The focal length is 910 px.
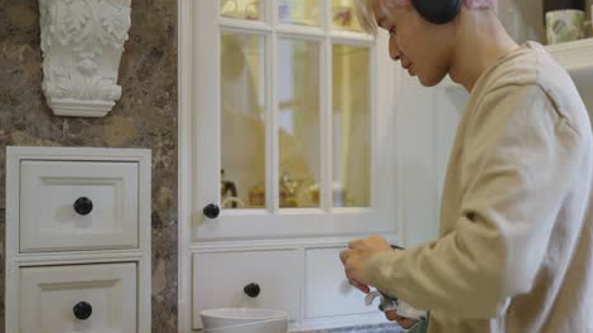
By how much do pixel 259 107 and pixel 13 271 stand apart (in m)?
0.75

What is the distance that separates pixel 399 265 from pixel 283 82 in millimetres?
1296

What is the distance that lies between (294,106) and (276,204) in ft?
0.89

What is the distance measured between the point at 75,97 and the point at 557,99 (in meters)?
1.09

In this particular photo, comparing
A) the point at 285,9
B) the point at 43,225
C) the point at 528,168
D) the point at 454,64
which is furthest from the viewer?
the point at 285,9

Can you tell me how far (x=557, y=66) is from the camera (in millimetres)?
1091

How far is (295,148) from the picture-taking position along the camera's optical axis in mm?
2341

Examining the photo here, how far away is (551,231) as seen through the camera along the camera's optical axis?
105 cm

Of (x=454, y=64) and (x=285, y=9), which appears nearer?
(x=454, y=64)

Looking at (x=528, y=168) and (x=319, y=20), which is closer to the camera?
(x=528, y=168)

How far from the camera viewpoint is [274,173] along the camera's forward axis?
7.30 ft

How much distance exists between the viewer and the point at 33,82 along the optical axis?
5.96 feet

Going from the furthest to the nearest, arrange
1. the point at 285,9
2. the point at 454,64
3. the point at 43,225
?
the point at 285,9 → the point at 43,225 → the point at 454,64

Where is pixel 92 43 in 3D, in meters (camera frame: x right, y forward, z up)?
(-0.40, 1.82, 0.24)

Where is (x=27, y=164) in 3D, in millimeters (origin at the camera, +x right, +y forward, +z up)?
(-520, 1800, 3)

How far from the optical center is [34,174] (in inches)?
71.1

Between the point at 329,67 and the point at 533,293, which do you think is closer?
the point at 533,293

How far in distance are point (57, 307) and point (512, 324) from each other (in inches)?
41.2

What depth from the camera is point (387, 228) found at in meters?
2.42

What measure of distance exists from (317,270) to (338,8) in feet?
2.25

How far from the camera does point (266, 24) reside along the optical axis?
2.22m

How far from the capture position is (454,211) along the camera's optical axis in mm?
1117

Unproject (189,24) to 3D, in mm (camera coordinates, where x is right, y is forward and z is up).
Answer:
(-245, 2120, 327)
